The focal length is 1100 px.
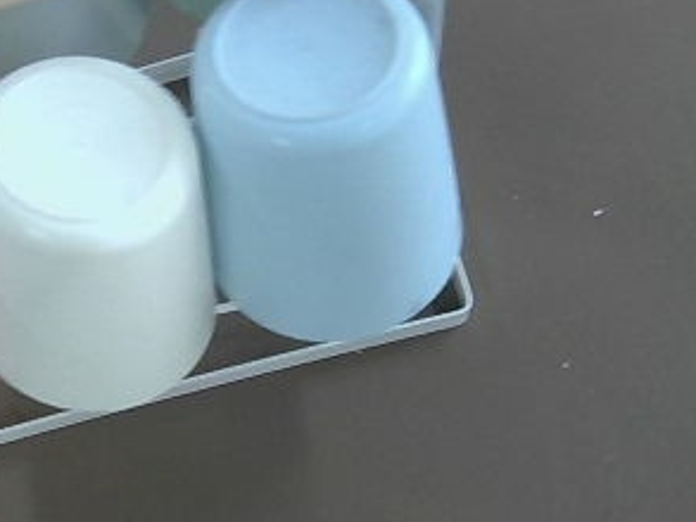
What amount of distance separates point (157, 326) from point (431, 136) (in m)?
0.086

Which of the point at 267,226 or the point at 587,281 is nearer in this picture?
the point at 267,226

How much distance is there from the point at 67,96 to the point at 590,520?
0.233 meters

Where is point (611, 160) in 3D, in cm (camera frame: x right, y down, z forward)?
(9.6, -3.7, 43.2)

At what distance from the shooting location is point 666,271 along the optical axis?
16.43 inches

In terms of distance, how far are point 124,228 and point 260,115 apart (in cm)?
4.1

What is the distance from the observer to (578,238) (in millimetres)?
422

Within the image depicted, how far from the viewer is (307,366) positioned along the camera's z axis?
406 millimetres

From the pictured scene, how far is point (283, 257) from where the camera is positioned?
0.960ft

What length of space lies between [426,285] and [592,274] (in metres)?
0.120

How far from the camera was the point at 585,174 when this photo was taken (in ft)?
1.412

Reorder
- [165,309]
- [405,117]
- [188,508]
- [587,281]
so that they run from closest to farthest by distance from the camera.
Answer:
[405,117], [165,309], [188,508], [587,281]

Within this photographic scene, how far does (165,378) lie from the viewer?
314 millimetres

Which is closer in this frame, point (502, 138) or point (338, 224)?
point (338, 224)

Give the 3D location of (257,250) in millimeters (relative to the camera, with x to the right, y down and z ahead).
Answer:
(-24, -3, 294)

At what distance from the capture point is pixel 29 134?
0.845 feet

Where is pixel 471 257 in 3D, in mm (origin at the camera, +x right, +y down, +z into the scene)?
(45, -1, 420)

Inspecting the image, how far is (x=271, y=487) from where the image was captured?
39.1 centimetres

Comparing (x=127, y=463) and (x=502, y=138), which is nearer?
(x=127, y=463)

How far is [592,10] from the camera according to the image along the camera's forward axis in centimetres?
45.3

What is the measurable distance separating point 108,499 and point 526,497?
14.8 centimetres

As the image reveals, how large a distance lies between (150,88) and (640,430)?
0.724ft

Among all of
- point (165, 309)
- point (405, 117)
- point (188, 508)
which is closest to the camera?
point (405, 117)
